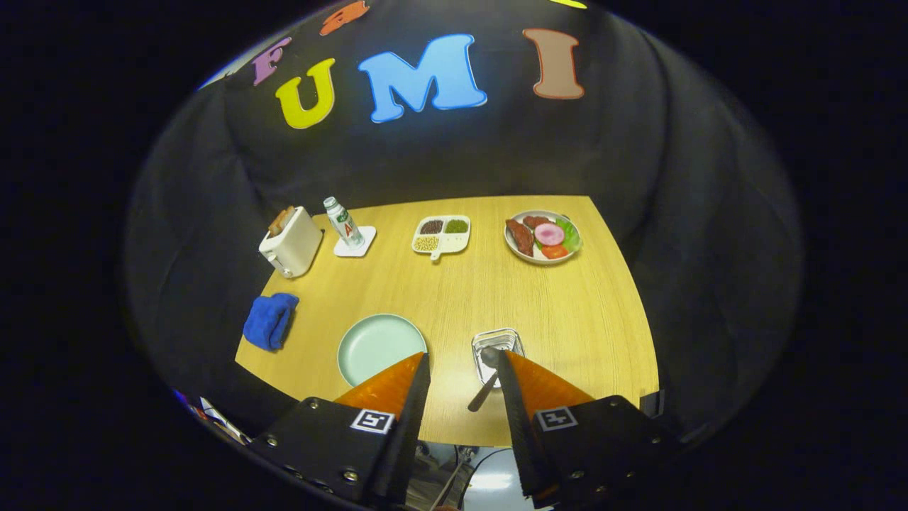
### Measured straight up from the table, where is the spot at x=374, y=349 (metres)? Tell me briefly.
Relative to the table, the height of the spot at x=374, y=349 is 0.000 m.

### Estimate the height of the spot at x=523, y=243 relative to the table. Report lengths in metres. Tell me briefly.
The spot at x=523, y=243 is 0.028 m above the table.

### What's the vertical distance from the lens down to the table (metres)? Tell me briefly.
The lens's height over the table is 0.440 m.

